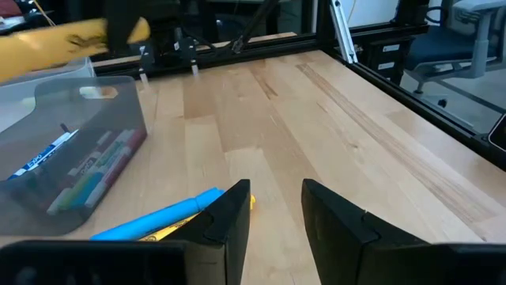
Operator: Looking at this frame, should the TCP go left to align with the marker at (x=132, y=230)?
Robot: yes
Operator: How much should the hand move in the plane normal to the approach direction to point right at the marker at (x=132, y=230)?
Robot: left by 4.7 inches, down by 3.6 inches
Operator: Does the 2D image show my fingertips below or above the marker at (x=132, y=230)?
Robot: above
